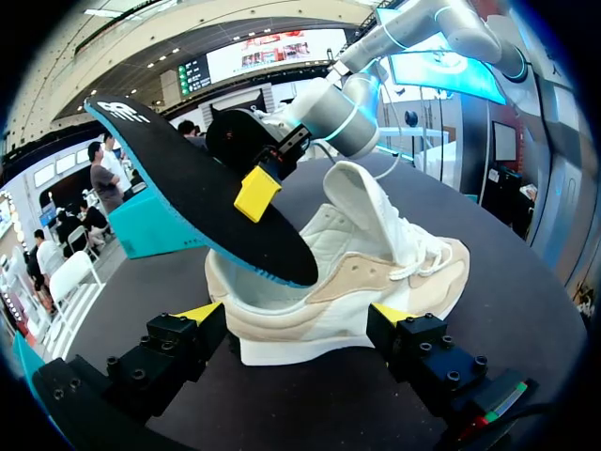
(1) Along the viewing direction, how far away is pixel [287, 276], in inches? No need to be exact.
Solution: approximately 5 in
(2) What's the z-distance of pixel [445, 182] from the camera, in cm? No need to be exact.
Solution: approximately 155 cm
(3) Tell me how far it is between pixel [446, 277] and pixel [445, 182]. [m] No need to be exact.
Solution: approximately 2.01 m
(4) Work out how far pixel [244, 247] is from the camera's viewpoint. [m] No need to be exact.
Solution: approximately 0.11 m
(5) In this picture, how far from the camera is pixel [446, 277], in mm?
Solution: approximately 146 mm
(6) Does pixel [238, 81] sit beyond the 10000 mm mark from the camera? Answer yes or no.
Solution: no
